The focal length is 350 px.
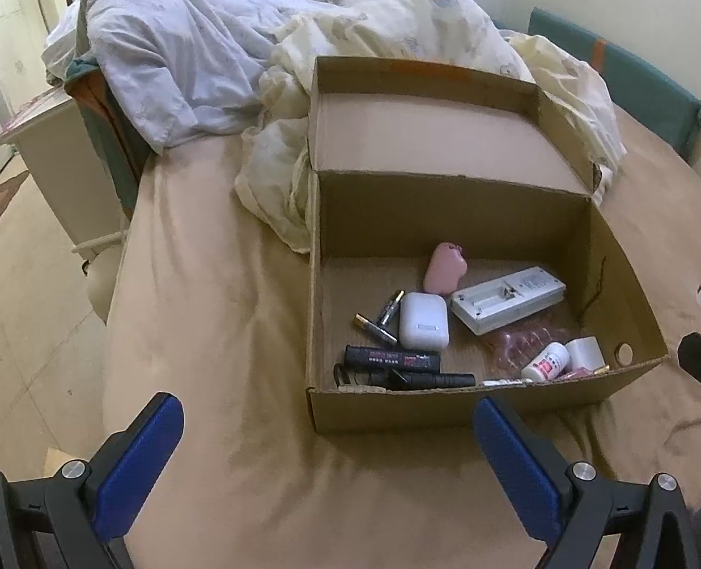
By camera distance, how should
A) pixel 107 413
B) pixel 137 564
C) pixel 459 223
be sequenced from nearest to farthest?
1. pixel 137 564
2. pixel 107 413
3. pixel 459 223

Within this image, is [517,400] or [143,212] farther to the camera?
[143,212]

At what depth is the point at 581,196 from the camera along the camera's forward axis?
0.944ft

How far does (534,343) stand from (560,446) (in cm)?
10.0

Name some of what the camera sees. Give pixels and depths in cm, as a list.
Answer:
- white earbud case [424,320]: 28.8 cm
- small pill bottle [548,362]: 26.0 cm
- white remote [506,299]: 29.8 cm
- open cardboard box [390,406]: 19.5 cm

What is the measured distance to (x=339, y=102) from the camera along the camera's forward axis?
1.167 ft

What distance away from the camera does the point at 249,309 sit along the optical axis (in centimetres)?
30.9

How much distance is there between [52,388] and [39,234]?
0.818 metres

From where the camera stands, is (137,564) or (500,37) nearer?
(137,564)

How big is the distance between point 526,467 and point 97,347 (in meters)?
1.016

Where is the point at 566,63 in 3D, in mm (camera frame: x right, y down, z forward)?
(395, -397, 443)

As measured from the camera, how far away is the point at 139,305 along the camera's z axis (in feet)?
1.007

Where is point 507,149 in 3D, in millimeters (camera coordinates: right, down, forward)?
(165, -141, 318)

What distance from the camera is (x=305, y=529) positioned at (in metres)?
0.198

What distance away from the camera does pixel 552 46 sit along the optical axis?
0.446m

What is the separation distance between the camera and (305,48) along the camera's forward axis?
41.5cm

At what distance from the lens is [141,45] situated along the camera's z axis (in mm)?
334

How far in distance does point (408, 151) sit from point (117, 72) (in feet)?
1.293
